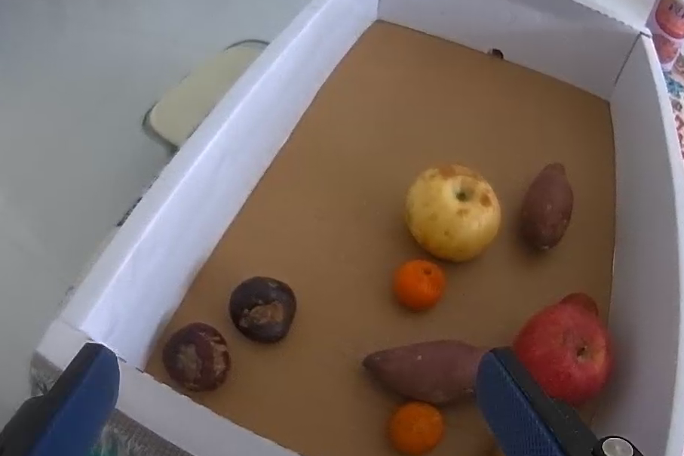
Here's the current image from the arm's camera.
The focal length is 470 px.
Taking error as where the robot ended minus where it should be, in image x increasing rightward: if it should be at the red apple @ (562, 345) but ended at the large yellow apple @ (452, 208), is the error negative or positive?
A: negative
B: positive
A: negative

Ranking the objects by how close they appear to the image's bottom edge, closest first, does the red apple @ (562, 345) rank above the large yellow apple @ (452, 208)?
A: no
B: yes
B: yes

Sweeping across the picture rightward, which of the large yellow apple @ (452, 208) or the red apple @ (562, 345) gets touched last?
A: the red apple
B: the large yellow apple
A: the red apple

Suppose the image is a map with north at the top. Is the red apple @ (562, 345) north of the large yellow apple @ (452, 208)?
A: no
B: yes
A: no

